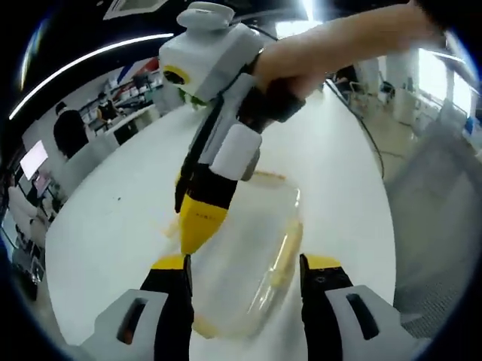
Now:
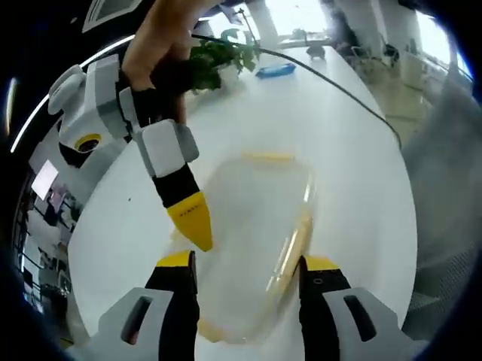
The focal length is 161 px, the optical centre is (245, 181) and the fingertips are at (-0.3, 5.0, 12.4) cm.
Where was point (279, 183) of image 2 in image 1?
[271, 198]
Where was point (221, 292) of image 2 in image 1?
[212, 291]
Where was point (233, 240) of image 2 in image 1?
[227, 244]
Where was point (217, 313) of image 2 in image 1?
[207, 312]
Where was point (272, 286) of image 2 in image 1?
[264, 286]
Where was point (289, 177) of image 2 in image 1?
[280, 193]
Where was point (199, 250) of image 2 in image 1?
[193, 253]
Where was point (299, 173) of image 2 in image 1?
[289, 191]
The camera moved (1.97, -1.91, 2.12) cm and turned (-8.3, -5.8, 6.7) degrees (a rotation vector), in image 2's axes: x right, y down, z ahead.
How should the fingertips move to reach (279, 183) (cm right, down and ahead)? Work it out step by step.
Match in image 1: (271, 198)
Lens distortion: small
With the camera's turn undone = (271, 198) rotated by (8.3, 5.8, -6.7) degrees = (288, 171)
Shift in y = 171 - 183 = -12 px
Pixels from centre = 171 - 181 = -10 px
Depth = (focal length · move down - pixels from centre · move ahead) / shift = (161 · (-1.91) - (-10) · 2.12) / (-12) = (-307.51 - (-21.2)) / (-12) = -286.31 / (-12) = 23.9 cm
Right of the camera = (x - centre x) · depth / focal length = (279 - 245) · 23.9 / 161 = 5.0 cm
Down from the camera = (y - centre y) · depth / focal length = (183 - 181) · 23.9 / 161 = 0.3 cm
From the fingertips = (right, down, depth) - fingertips = (5.0, 0.3, 23.9) - (-0.3, 5.0, 12.4) = (5.3, -4.7, 11.5) cm
Would the fingertips close on that exact spot? no
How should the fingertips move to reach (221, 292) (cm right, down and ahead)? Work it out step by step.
Match in image 1: (212, 291)
Lens distortion: noticeable, but triangulation still works here
With the camera's turn undone = (212, 291) rotated by (8.3, 5.8, -6.7) degrees = (241, 261)
Shift in y = 261 - 292 = -31 px
Pixels from centre = 261 - 181 = 80 px
Depth = (focal length · move down - pixels from centre · move ahead) / shift = (161 · (-1.91) - 80 · 2.12) / (-31) = (-307.51 - 169.6) / (-31) = -477.11 / (-31) = 15.4 cm
Right of the camera ≈ -2.9 cm
Down from the camera ≈ 13.0 cm
From the fingertips = (right, down, depth) - fingertips = (-2.9, 13.0, 15.4) - (-0.3, 5.0, 12.4) = (-2.6, 8.0, 3.0) cm
Would the fingertips close on that exact spot? no
